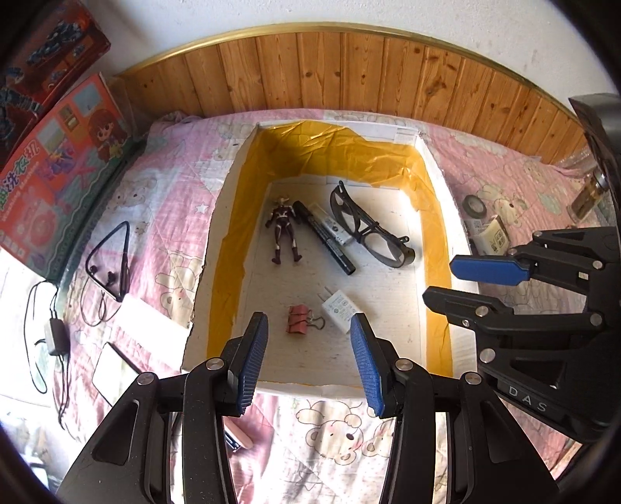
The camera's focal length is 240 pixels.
Measure how far the pink bedspread at (330, 434) and the box at (217, 216) are from each other. (in cm)
25.0 centimetres
In this picture, how far from the camera is the box at (217, 216)? (in cm)
21.1 centimetres
I need to know which is nearer the camera, the pink bedspread at (330, 434) or the surface at (283, 94).
the pink bedspread at (330, 434)
Check: the surface at (181, 387) nearer than 13 centimetres to camera?
yes
Is the distance from the camera to the surface at (327, 215) smaller than the distance from the camera to the surface at (182, 339)?
no
